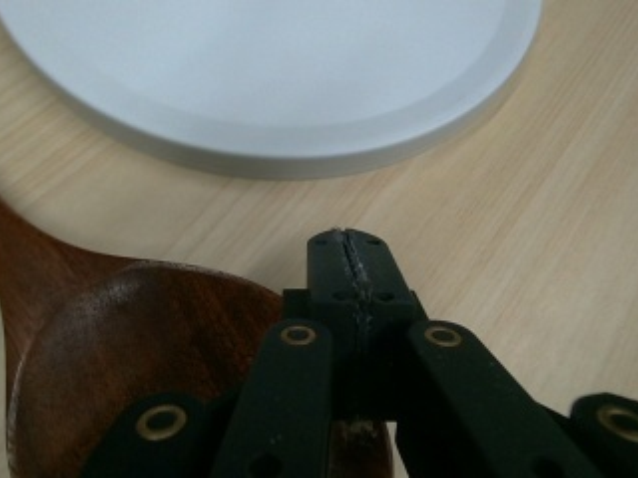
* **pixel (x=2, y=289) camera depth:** 9.3 cm.
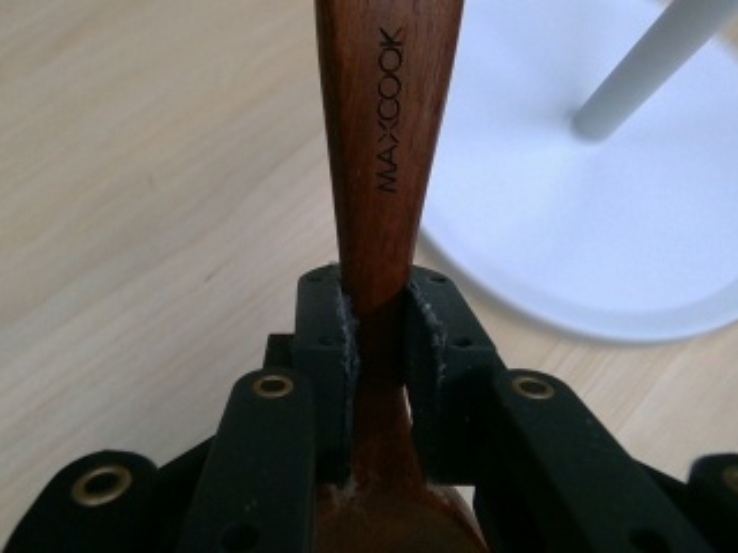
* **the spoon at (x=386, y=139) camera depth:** 8.3 cm.
